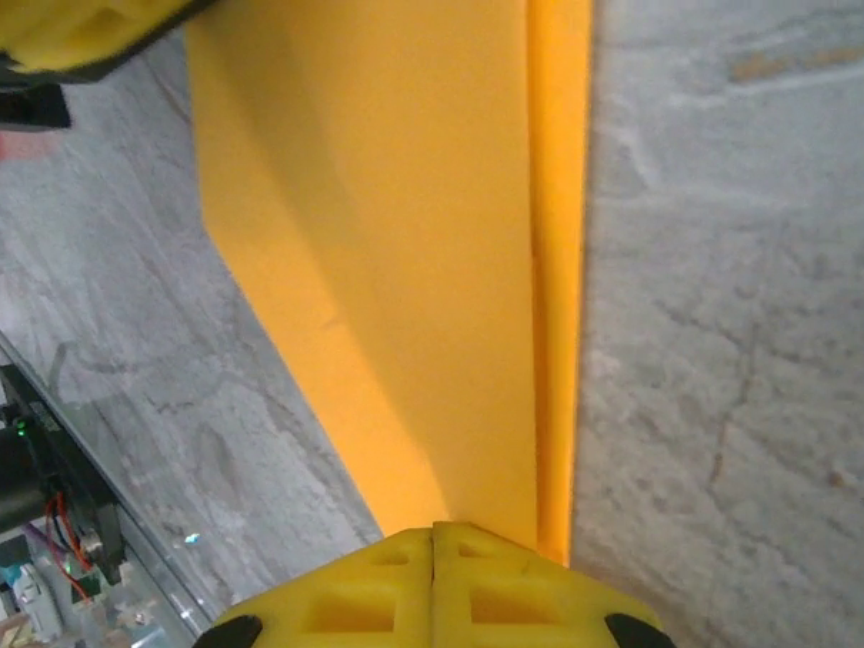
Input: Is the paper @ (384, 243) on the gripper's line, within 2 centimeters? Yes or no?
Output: No.
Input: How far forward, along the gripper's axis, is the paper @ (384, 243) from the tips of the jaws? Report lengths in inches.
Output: I'd say 0.7 inches.
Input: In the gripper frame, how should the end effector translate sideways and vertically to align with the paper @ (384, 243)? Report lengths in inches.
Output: It's 0.3 inches left and 1.9 inches up.
